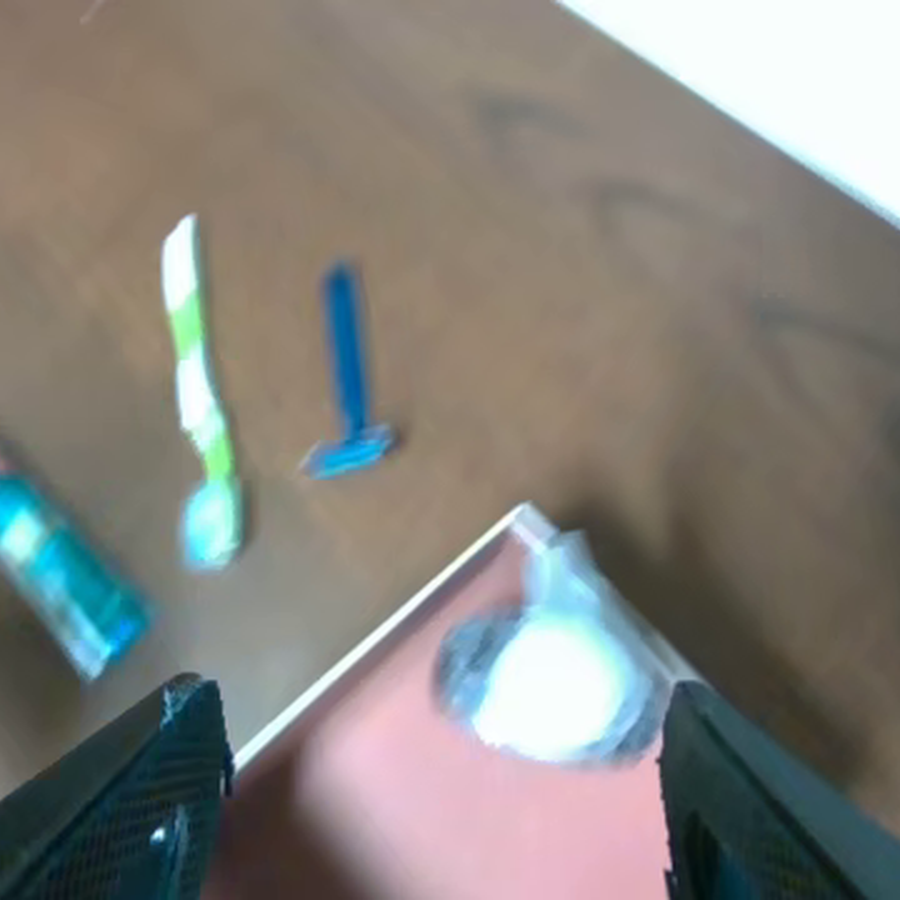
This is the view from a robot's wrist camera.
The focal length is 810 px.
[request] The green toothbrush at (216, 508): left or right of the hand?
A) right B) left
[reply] B
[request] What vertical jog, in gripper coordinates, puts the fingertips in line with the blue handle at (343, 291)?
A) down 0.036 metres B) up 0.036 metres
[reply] A
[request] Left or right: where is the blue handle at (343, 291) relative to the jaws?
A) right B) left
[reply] B
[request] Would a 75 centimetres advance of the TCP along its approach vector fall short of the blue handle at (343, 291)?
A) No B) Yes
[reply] A
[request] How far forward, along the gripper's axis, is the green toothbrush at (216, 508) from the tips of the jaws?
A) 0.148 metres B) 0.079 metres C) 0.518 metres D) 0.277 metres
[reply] D
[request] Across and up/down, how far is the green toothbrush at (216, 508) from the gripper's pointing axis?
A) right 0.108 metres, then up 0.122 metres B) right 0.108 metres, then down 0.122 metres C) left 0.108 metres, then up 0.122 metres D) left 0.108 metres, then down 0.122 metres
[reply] D
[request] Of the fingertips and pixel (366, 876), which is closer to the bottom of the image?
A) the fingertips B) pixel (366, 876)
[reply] B
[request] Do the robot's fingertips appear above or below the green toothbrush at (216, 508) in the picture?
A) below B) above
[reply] A
